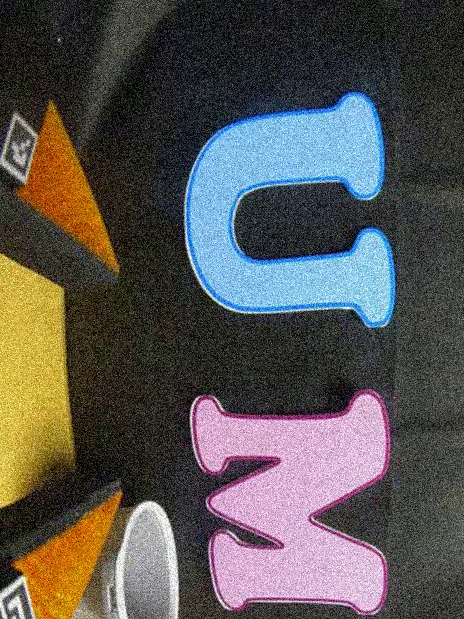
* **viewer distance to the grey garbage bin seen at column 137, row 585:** 0.48 metres.
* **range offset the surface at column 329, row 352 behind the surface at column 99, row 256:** 0.35 metres.
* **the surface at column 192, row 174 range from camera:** 0.55 metres.
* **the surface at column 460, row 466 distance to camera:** 0.43 metres.
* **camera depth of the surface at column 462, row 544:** 0.42 metres.
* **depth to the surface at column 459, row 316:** 0.46 metres.
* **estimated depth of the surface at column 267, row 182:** 0.52 metres.
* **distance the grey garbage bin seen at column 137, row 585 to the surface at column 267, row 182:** 0.60 metres.
